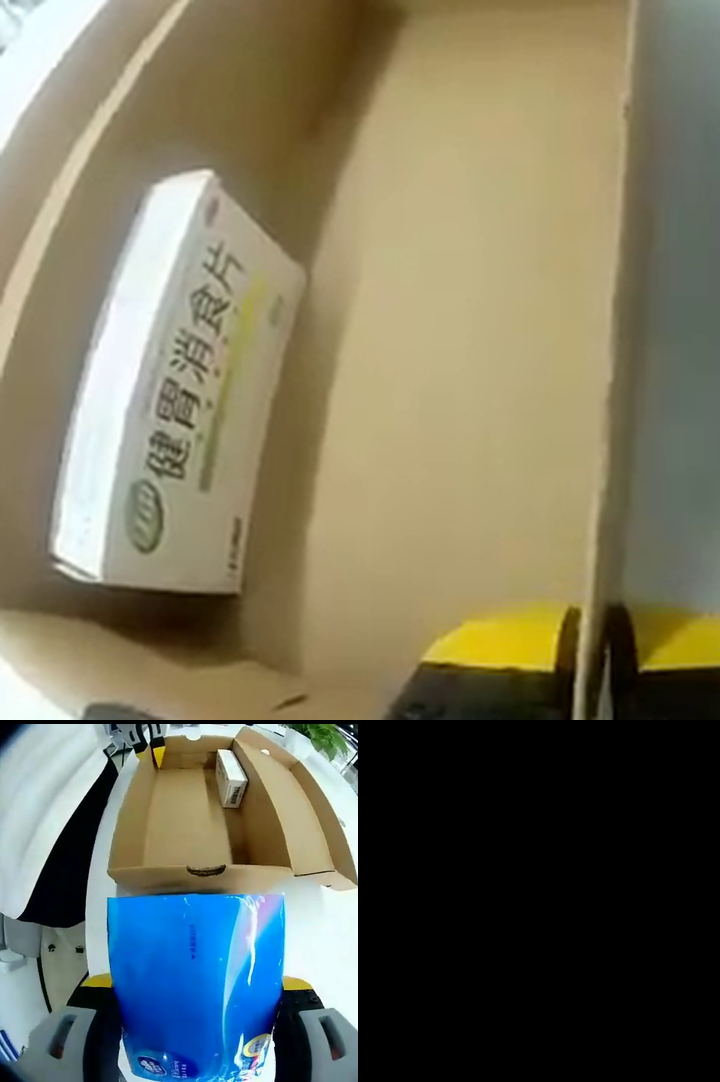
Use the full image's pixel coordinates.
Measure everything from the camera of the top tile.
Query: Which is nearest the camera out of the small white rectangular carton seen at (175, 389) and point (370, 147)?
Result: Pretty sure it's the small white rectangular carton seen at (175, 389).
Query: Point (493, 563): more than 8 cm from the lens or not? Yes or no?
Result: Yes
